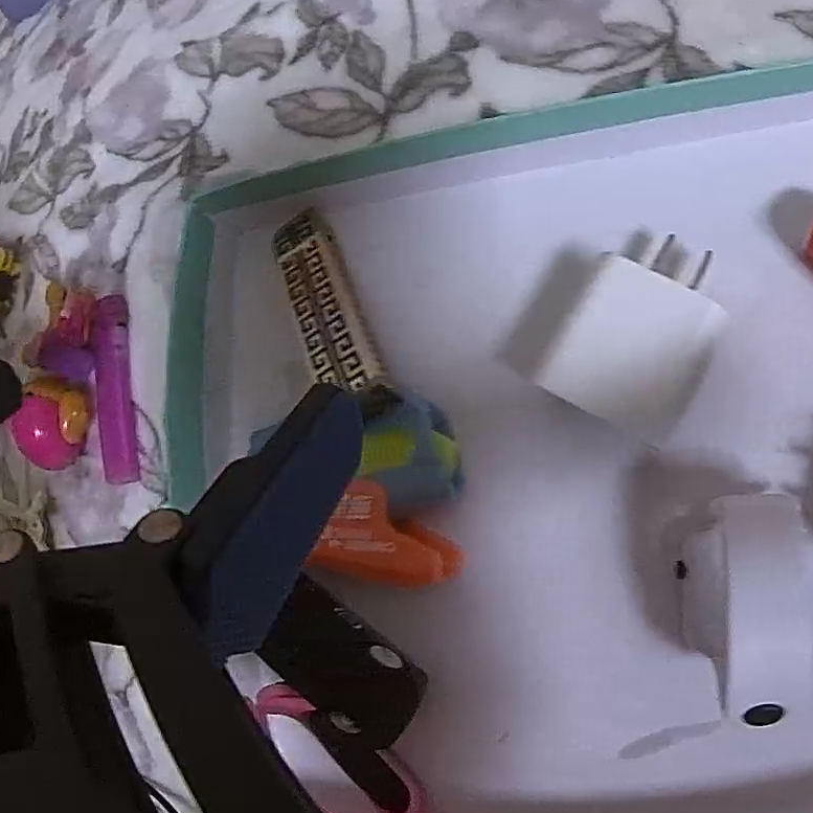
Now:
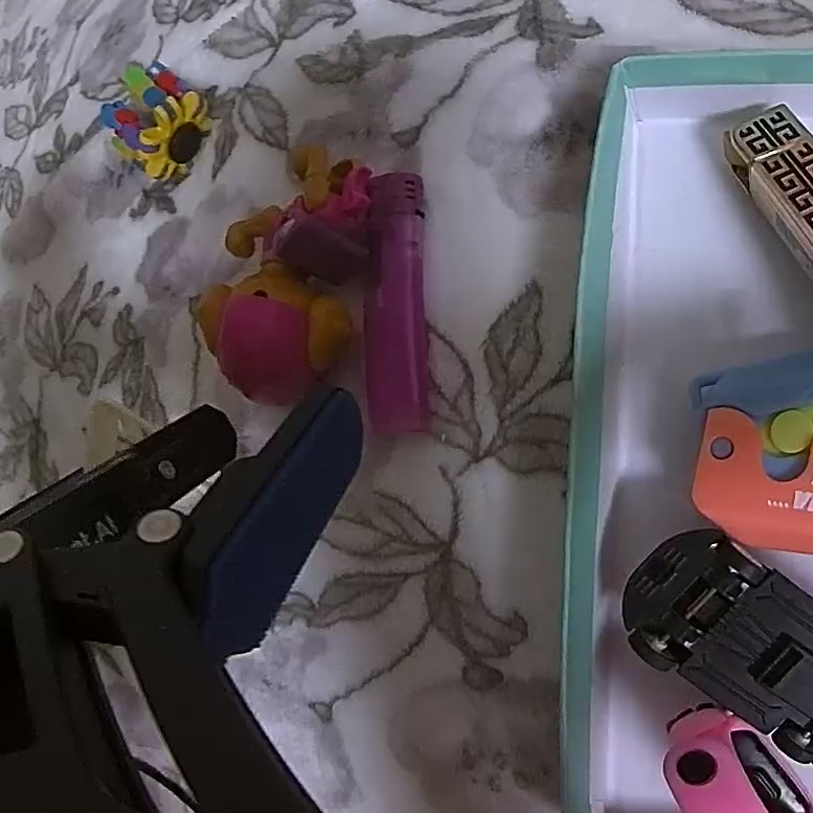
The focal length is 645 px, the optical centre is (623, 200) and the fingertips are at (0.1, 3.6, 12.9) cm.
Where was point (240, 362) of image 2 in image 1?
[27, 443]
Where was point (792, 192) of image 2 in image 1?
[293, 285]
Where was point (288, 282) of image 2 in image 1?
[51, 383]
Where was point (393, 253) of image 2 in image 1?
[107, 356]
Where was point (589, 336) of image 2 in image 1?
[173, 416]
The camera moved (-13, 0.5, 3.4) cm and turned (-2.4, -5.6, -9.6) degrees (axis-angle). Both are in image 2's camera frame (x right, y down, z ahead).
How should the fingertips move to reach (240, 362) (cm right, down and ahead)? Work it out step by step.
In image 1: (27, 443)
Lens distortion: too large to triangulate
Depth by eye: about 15.2 cm
Right of the camera: about -10.6 cm
Down from the camera: about 4.5 cm
From the fingertips = (right, down, depth) - fingertips = (-10.6, 4.5, 15.2) - (0.1, 3.6, 12.9) = (-10.7, 0.9, 2.3) cm
Would closing now pinch that exact spot? no
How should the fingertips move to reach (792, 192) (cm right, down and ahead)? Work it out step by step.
In image 1: (293, 285)
Lens distortion: too large to triangulate
Depth by eye: about 15.8 cm
Right of the camera: about 4.3 cm
Down from the camera: about -0.2 cm
From the fingertips = (right, down, depth) - fingertips = (4.3, -0.2, 15.8) - (0.1, 3.6, 12.9) = (4.2, -3.8, 2.9) cm
Would closing now pinch that exact spot? no
